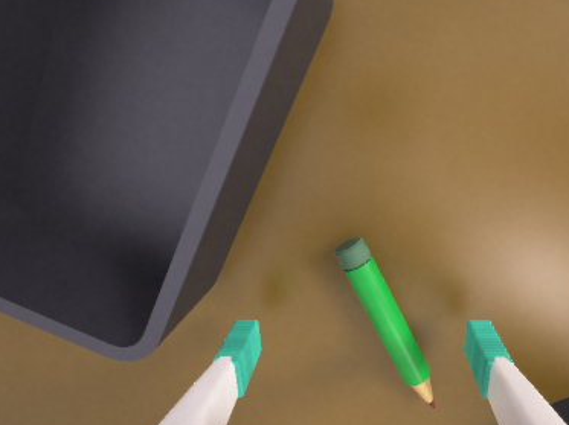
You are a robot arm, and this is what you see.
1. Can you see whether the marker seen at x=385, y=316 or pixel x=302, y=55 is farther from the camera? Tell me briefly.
The marker seen at x=385, y=316 sits farther back.
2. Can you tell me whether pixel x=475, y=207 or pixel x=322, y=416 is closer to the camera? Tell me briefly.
Pixel x=475, y=207 is closer to the camera.
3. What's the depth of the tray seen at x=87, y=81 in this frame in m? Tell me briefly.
0.155 metres.
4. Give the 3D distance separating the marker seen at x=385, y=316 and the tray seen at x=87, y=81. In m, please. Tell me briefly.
It's about 0.143 metres.
